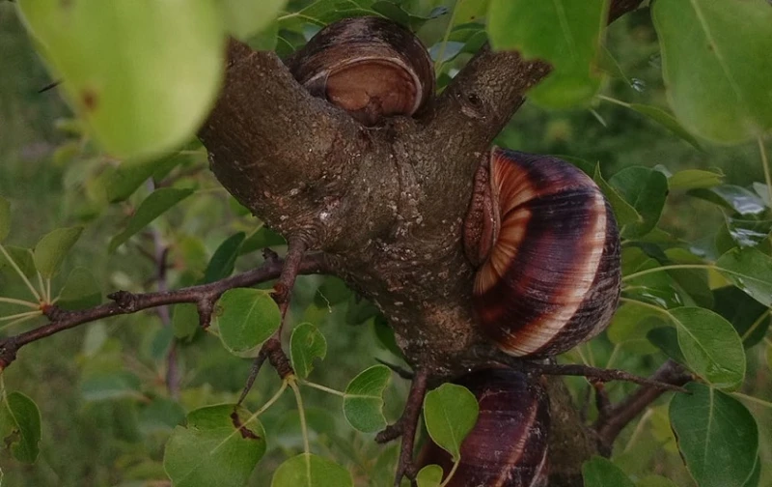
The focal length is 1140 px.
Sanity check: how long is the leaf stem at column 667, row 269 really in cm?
about 2.1cm
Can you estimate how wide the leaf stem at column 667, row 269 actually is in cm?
about 0.1cm
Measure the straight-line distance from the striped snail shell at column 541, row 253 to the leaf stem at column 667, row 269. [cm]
about 5.0cm
